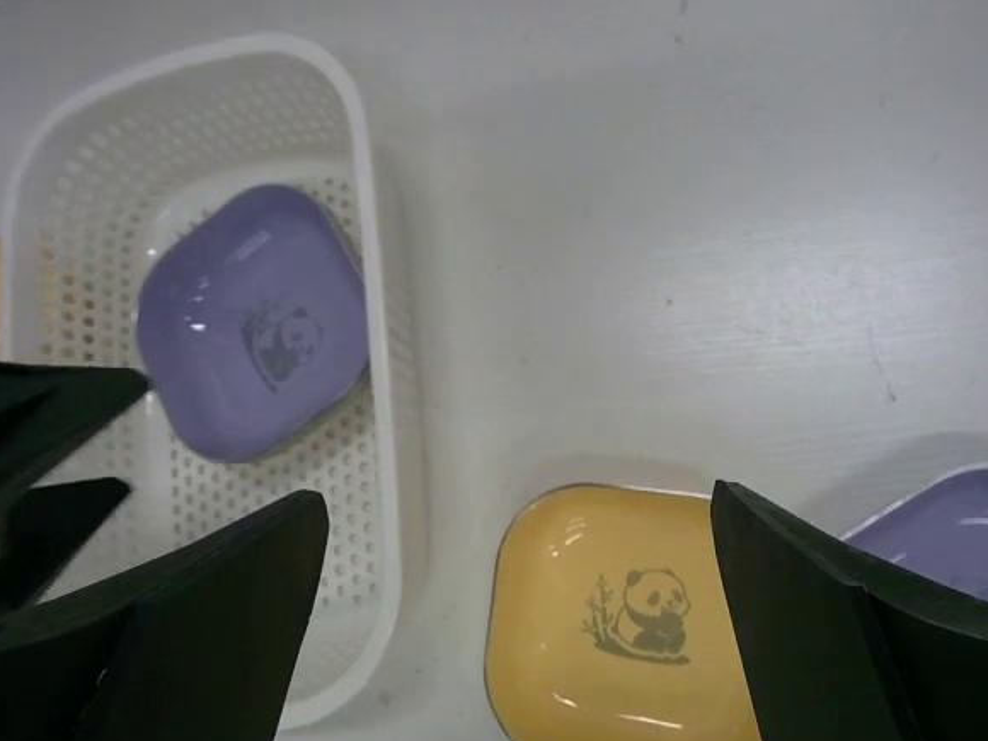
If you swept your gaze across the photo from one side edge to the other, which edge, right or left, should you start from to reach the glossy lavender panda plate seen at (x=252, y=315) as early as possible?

left

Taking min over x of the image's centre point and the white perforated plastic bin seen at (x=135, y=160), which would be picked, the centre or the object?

the object

